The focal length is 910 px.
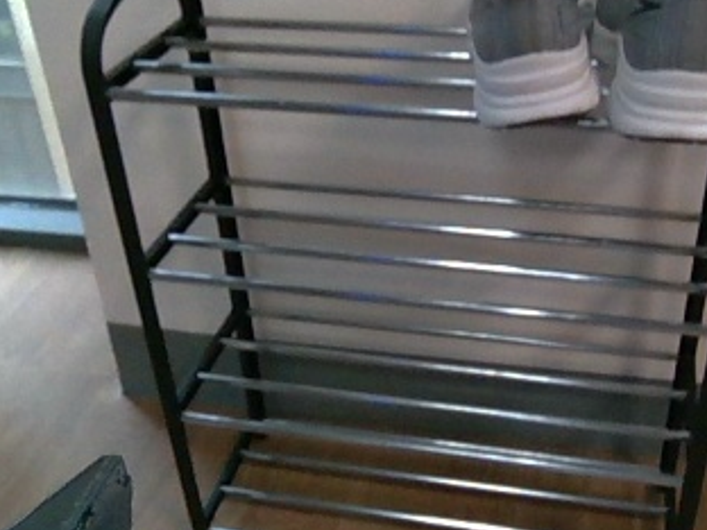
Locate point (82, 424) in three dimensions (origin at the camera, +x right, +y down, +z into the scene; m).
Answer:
(-0.355, 0.212, 1.221)

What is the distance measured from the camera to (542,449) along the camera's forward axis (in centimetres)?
91.6

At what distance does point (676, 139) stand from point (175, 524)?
669mm

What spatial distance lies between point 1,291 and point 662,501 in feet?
3.59

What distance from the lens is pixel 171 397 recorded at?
0.81 meters

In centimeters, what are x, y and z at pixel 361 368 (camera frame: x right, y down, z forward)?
(0.9, 10.3, 90.0)

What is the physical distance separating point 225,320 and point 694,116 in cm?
51.0

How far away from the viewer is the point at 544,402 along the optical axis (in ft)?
2.86

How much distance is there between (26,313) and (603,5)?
1132 millimetres

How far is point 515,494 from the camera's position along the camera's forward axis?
35.90 inches

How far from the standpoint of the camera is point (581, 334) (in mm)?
813

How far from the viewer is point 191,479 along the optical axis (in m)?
0.89

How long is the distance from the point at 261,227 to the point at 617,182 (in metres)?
0.32

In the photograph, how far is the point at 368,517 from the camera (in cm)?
92.6

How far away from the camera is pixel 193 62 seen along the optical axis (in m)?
0.75

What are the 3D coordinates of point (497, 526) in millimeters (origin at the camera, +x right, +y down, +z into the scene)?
(144, 261, 884)

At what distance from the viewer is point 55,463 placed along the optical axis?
1160 mm

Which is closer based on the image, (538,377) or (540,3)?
(540,3)
